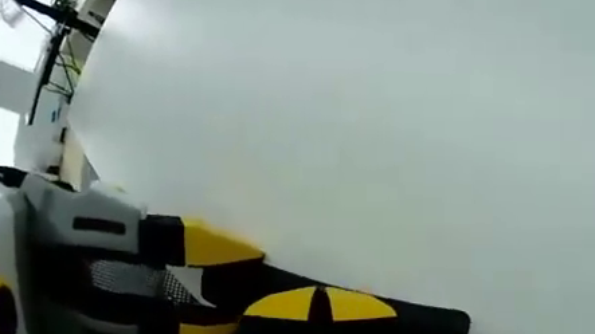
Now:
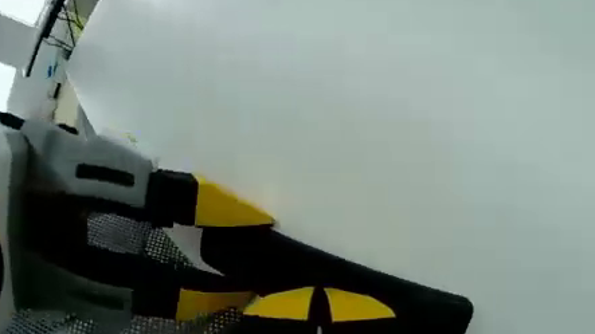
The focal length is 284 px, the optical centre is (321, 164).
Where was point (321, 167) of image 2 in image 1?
[308, 198]
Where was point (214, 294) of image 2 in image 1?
[211, 327]
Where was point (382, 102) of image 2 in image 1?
[359, 128]
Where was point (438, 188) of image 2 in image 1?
[422, 207]
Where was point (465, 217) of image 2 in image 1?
[452, 234]
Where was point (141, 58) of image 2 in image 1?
[136, 103]
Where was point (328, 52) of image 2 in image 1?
[305, 85]
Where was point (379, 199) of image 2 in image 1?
[365, 224]
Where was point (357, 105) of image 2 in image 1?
[336, 134]
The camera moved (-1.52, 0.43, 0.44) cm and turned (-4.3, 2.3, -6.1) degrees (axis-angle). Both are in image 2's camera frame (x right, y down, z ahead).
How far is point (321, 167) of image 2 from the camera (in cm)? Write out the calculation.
Match in image 1: (308, 198)
Lens distortion: small
Without the rotation = (308, 198) rotated by (4.3, -2.3, 6.1) degrees = (294, 174)
Disparity in x = 294 - 321 = -27 px
Pixels from centre = 294 - 321 = -27 px
Depth = (focal length * move right - pixels from centre * move ahead) / disparity = (284 * (-1.52) - (-27) * 0.44) / (-27) = (-431.68 - (-11.88)) / (-27) = -419.8 / (-27) = 15.5 cm
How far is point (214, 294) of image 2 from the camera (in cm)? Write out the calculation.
Match in image 1: (211, 327)
Lens distortion: too large to triangulate
Depth ≈ 13.1 cm
